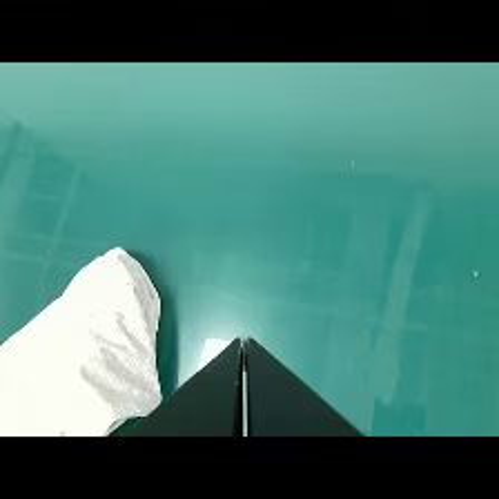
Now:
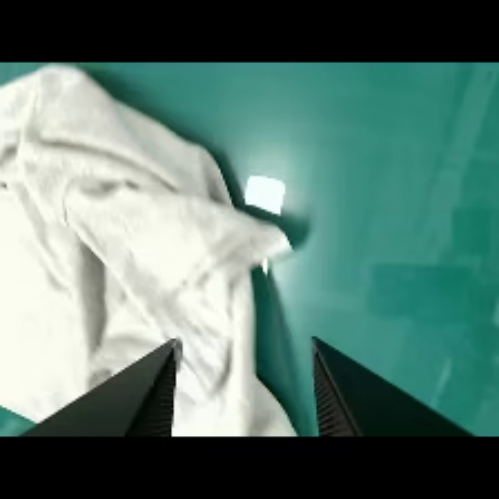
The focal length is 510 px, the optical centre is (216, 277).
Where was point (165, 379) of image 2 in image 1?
on the gripper
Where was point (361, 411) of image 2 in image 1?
on the gripper
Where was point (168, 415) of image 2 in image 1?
on the gripper
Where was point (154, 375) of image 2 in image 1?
on the gripper
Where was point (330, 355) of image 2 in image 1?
on the gripper
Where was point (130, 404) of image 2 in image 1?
on the gripper
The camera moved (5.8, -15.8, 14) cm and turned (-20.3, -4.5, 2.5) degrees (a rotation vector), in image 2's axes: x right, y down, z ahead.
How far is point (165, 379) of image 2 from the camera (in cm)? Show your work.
Match in image 1: it moves with the camera, so can't triangulate
Depth by eye ≈ 14.7 cm
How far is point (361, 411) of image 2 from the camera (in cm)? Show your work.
Match in image 1: it moves with the camera, so can't triangulate
Depth by eye ≈ 11.5 cm
